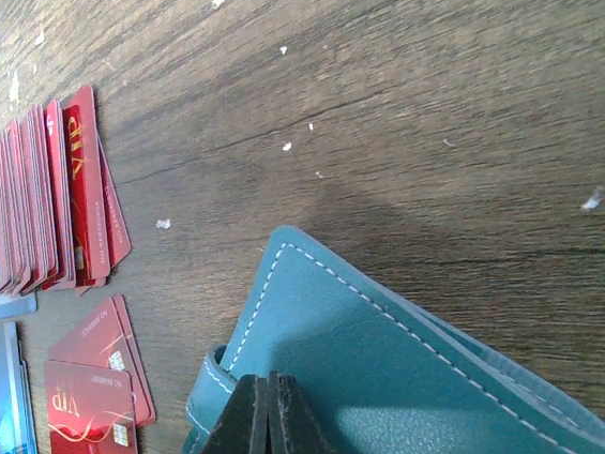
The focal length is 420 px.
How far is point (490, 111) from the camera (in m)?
0.084
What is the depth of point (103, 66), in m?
0.181
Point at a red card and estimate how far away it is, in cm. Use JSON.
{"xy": [92, 426], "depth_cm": 19.4}
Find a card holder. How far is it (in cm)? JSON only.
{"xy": [439, 421], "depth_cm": 7.2}
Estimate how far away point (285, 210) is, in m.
0.119
